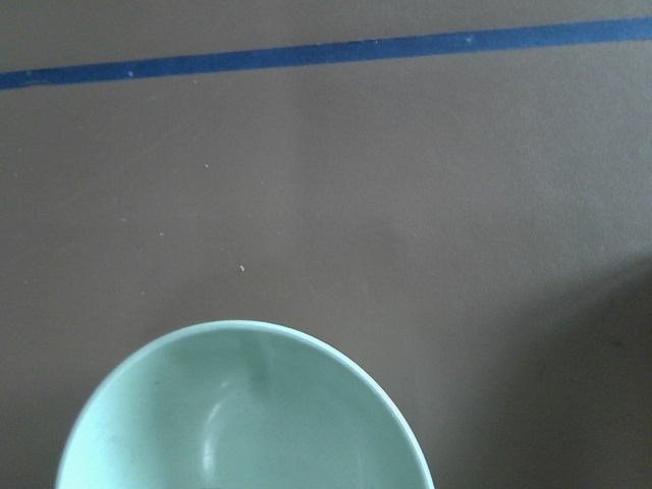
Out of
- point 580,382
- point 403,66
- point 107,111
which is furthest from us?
point 107,111

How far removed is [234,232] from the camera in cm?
22.8

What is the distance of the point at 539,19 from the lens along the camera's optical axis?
215 mm

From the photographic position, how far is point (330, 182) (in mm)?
223

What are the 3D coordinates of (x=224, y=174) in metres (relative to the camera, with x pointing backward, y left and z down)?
(-0.231, 0.050, -0.034)

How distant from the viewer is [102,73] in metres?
0.246

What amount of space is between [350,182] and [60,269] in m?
0.154

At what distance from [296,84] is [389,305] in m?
0.115

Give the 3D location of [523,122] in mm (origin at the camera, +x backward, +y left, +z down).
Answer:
(-212, -88, -54)

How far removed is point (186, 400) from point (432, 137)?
0.522 feet

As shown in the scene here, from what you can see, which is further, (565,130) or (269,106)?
(269,106)

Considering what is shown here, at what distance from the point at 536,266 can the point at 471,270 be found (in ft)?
0.091

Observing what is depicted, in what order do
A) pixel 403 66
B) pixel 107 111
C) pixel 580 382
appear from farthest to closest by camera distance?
1. pixel 107 111
2. pixel 403 66
3. pixel 580 382

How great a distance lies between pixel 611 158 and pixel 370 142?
0.347ft

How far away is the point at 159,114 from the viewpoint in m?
0.239

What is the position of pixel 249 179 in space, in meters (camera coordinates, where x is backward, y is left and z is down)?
(-0.229, 0.038, -0.031)

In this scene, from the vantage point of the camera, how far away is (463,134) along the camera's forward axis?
215 mm

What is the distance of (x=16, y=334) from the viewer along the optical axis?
9.47 inches

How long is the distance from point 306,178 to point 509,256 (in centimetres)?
9.9

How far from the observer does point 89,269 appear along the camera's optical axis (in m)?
0.238

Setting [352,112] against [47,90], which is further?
[47,90]

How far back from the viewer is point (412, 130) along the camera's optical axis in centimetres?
21.9

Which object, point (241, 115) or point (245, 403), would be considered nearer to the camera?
point (245, 403)
